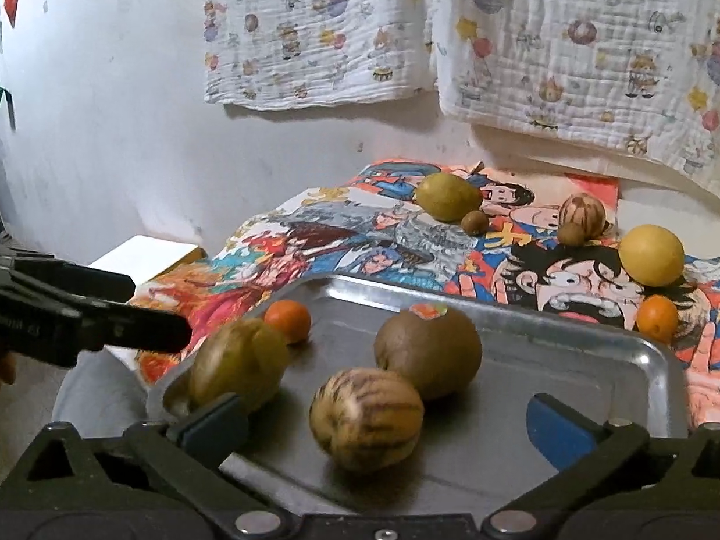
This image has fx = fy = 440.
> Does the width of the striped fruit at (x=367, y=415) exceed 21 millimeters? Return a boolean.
True
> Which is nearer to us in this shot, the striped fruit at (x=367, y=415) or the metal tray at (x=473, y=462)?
The striped fruit is closer to the camera.
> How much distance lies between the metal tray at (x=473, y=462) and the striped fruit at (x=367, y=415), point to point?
About 7.0 centimeters.
